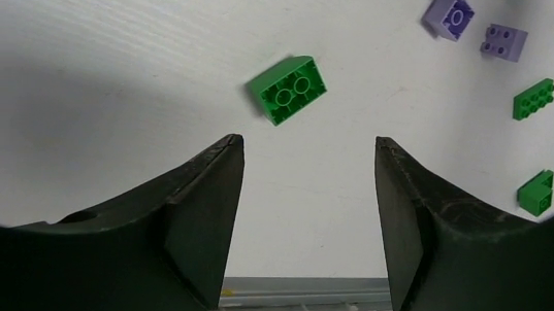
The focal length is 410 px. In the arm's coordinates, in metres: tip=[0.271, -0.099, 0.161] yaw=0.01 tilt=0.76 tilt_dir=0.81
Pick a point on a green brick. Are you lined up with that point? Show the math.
Green brick: pixel (292, 84)
Going straight down, the gripper lands at: (190, 56)
Offset right in the picture ≈ 0.065 m
Offset up in the picture ≈ -0.026 m
Picture right, in the arm's axes = (cos(yaw), sin(yaw)) = (cos(0.01), sin(0.01)) = (1.000, 0.010)
Picture up, in the arm's axes = (-sin(yaw), cos(yaw)) = (-0.010, 1.000)
Move = offset right × picture right + offset up × picture up = 0.065 × (1.000, 0.010) + (-0.026) × (-0.010, 1.000) = (0.065, -0.025) m
New position = tip + move = (0.271, -0.099) + (0.065, -0.025) = (0.336, -0.124) m
Length of the move = √(0.065² + (-0.025)²) = 0.070 m
Lined up (within 0.02 m)? 0.070 ≥ 0.02, so no
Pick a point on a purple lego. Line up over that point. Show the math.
Purple lego: pixel (506, 41)
Going straight down, the gripper lands at: (190, 56)
Offset right in the picture ≈ 0.299 m
Offset up in the picture ≈ -0.020 m (measured in the arm's xy plane; from this camera angle, the point appears above the landing spot)
Picture right, in the arm's axes = (cos(yaw), sin(yaw)) = (cos(0.01), sin(0.01)) = (1.000, 0.010)
Picture up, in the arm's axes = (-sin(yaw), cos(yaw)) = (-0.010, 1.000)
Move = offset right × picture right + offset up × picture up = 0.299 × (1.000, 0.010) + (-0.020) × (-0.010, 1.000) = (0.299, -0.017) m
New position = tip + move = (0.271, -0.099) + (0.299, -0.017) = (0.570, -0.116) m
Length of the move = √(0.299² + (-0.017)²) = 0.299 m
Already lined up (within 0.02 m)? 0.299 ≥ 0.02, so no
